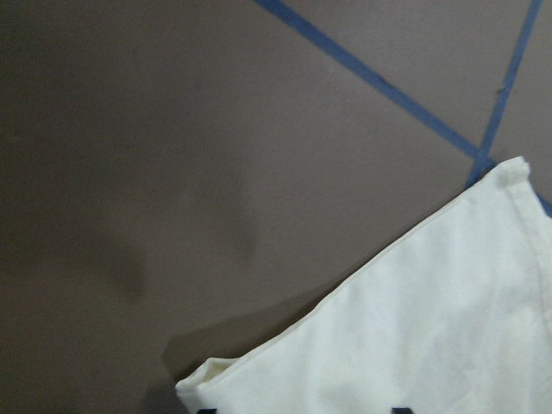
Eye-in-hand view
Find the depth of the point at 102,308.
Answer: ~19.7 centimetres.
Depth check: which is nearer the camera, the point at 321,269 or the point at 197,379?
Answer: The point at 197,379.
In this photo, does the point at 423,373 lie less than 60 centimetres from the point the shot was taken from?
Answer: Yep.
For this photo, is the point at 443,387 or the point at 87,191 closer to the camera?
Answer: The point at 87,191.
